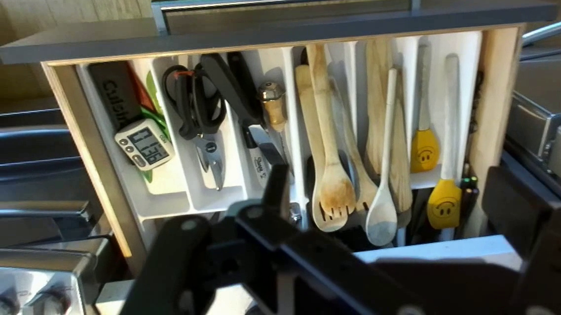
After rotating the image 360 degrees, does the timer at (145, 143) appear to the left of the knife at (231, 88)? Yes.
If a spotlight sweeping sideways lit the timer at (145, 143) first and then the knife at (231, 88), which way was it moving, right or left? Right.
